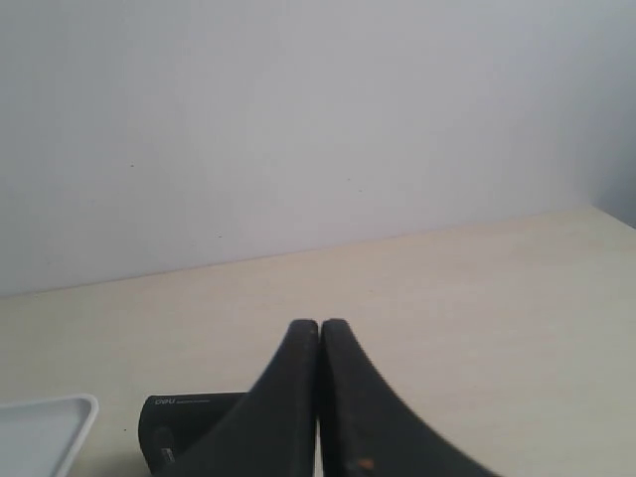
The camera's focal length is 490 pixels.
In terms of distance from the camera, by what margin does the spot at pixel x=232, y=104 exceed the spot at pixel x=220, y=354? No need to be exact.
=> The spot at pixel x=232, y=104 is farther by 11 cm.
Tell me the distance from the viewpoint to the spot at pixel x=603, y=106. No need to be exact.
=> Around 66 cm.
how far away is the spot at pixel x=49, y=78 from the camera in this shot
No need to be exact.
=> Estimated at 60 cm.
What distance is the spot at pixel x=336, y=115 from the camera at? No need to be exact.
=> Depth: 64 cm.
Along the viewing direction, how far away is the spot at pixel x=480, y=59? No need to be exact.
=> Somewhere near 62 cm.
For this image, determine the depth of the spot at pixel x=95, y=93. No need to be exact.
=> 61 cm or so.
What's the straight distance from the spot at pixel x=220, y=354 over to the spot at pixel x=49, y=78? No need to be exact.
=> Looks like 39 cm.
